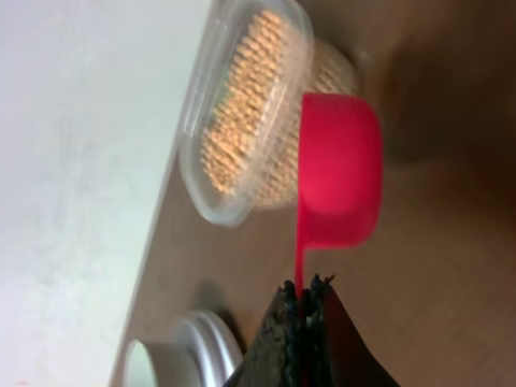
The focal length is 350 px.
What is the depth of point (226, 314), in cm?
37.5
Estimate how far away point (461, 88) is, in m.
0.186
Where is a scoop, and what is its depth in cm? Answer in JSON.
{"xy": [339, 154], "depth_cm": 9.9}
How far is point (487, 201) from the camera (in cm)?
17.2
